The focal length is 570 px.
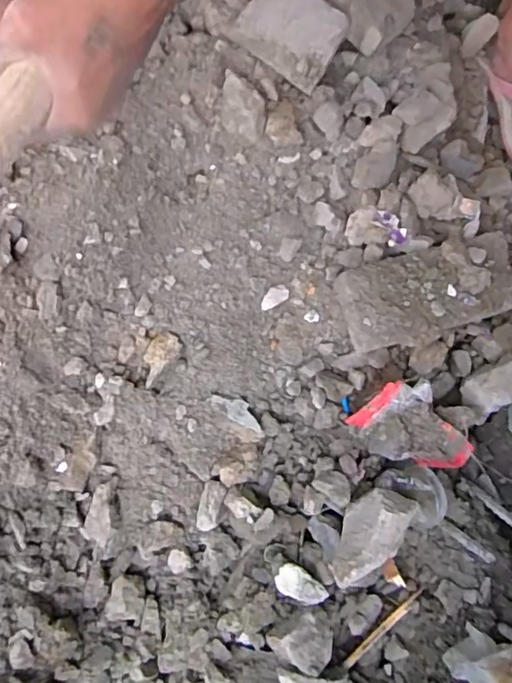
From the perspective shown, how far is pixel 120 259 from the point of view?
67.3 centimetres

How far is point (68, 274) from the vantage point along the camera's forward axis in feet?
2.157

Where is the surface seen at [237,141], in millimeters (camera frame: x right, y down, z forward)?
(-25, -264, 744)

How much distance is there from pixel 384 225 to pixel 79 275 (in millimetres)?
370

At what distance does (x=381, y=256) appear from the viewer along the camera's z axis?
696 millimetres

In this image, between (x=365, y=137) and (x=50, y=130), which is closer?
(x=50, y=130)

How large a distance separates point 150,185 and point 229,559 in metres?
0.467

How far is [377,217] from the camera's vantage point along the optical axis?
694mm

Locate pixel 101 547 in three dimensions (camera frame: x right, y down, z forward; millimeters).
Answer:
(-182, 243, 672)

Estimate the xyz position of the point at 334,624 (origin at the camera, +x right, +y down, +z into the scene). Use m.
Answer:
(0.088, 0.317, 0.638)

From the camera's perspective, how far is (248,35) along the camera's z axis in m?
0.706

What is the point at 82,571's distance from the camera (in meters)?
0.658

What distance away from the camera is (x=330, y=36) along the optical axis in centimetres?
70.0

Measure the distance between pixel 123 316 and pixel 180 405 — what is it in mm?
129

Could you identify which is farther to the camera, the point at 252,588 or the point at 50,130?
the point at 252,588

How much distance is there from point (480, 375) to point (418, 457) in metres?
0.132

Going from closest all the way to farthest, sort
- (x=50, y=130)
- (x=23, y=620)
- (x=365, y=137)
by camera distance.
(x=50, y=130) < (x=23, y=620) < (x=365, y=137)

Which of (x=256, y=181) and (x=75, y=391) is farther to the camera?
(x=256, y=181)

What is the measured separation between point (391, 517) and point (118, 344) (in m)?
0.367

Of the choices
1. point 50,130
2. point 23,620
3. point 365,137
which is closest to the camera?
point 50,130

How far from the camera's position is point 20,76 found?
1.129 ft

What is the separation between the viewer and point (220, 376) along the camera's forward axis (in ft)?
2.250
